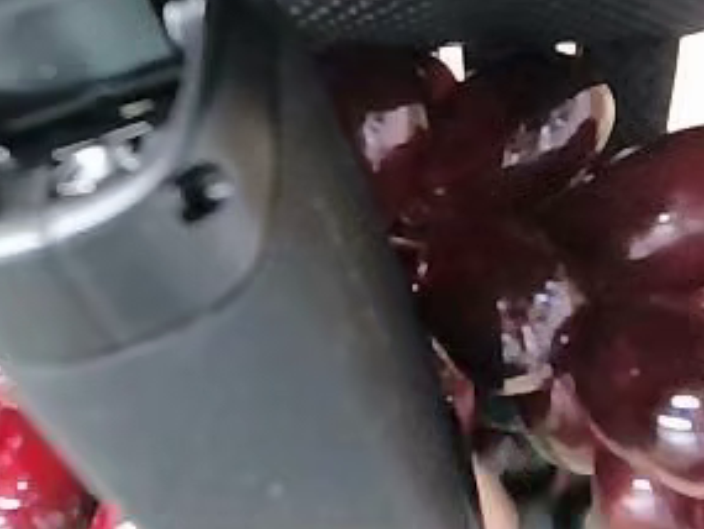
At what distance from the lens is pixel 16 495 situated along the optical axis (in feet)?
0.36

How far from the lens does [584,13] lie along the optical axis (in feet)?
0.21

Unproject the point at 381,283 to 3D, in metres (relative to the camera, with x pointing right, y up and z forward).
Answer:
(0.002, -0.001, 0.065)

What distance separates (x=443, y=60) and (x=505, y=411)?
0.05 m

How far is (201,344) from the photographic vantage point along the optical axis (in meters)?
0.05

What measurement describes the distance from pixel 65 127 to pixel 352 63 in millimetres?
44

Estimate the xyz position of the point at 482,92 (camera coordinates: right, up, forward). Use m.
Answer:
(0.017, 0.023, 0.096)

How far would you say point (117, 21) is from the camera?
53mm

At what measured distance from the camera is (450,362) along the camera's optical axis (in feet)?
0.30

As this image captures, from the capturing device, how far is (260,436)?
0.06 metres

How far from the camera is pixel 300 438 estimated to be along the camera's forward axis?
0.06m

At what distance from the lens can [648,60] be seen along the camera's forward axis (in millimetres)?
99

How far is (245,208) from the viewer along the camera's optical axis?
5.0 cm

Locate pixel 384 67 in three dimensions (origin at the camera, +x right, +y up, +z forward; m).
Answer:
(0.004, 0.025, 0.094)

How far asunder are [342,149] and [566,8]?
0.02m

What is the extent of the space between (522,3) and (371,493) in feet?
0.15

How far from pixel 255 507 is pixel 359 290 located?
23 mm
